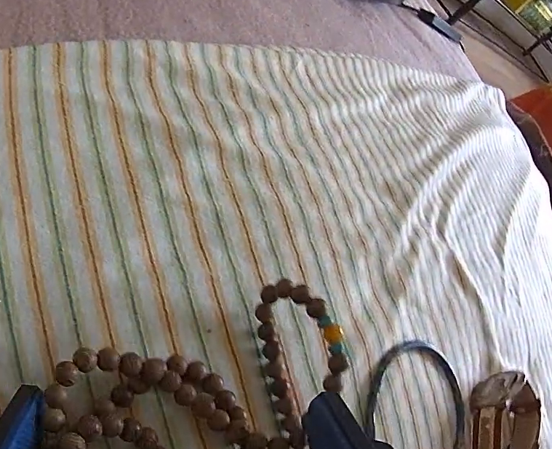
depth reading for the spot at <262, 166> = 7.3 inches
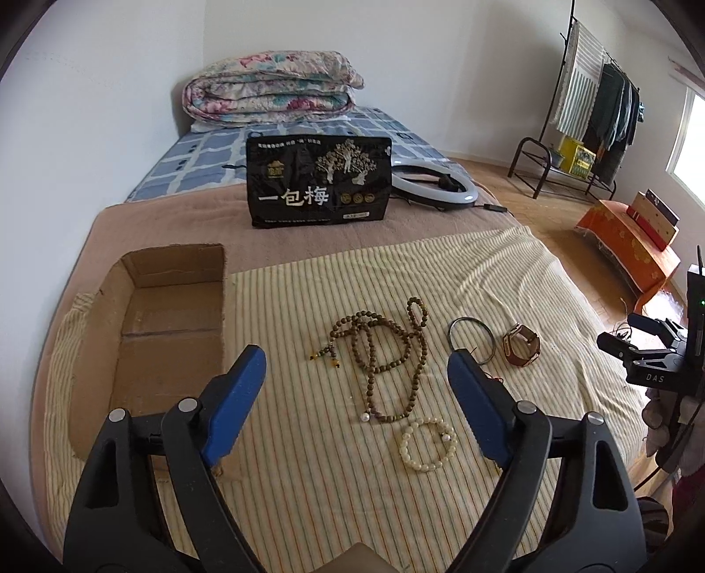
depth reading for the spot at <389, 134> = 38.6 inches
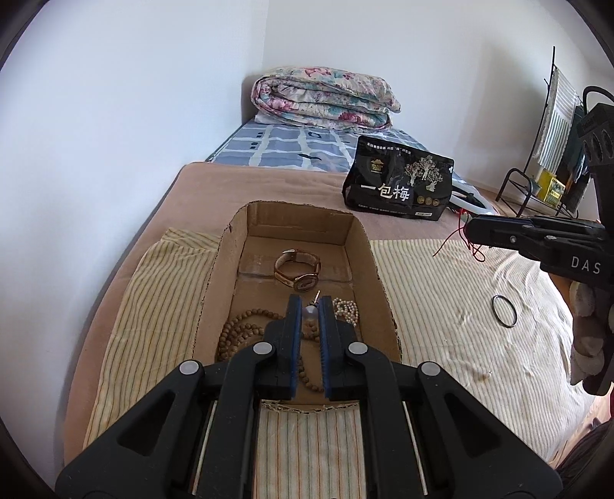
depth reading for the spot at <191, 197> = 17.0 inches
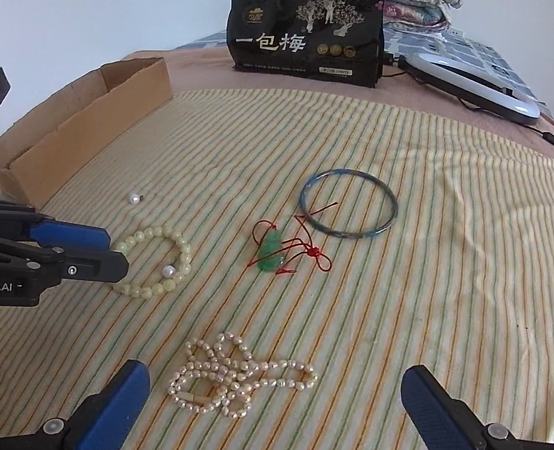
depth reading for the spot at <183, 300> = 6.7 inches
